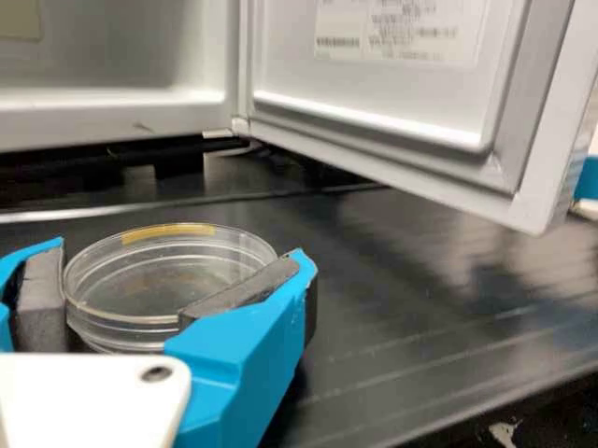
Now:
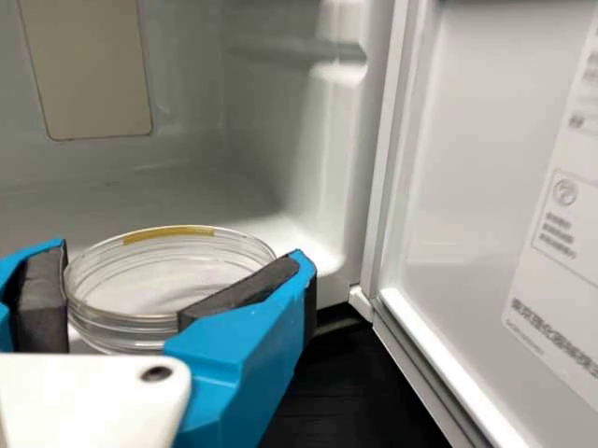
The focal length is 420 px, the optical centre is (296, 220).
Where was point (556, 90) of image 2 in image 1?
out of view
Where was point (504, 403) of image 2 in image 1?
[322, 102]
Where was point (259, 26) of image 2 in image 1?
out of view
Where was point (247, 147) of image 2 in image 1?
[133, 45]
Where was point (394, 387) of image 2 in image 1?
[268, 177]
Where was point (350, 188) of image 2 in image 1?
[227, 33]
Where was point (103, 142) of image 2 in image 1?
out of view
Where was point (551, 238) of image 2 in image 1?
out of view
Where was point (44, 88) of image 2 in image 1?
out of view
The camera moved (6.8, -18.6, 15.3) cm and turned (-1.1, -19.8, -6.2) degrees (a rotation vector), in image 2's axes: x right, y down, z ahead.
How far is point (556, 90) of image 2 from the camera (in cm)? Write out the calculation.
Same point in image 1: out of view, so can't triangulate
Estimated depth: about 14.2 cm
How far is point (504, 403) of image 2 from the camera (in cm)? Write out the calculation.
Same point in image 1: (322, 102)
Lens distortion: small
Without the rotation = (322, 102) rotated by (1.1, 19.8, 6.2) degrees = (493, 94)
Disparity in y = 94 - 403 = -309 px
Pixels from centre = 94 - 220 = -126 px
Depth = (focal length * move down - pixels from centre * move ahead) / disparity = (420 * (-18.6) - (-126) * 15.3) / (-309) = (-7812 - (-1927.8)) / (-309) = -5884.2 / (-309) = 19.0 cm
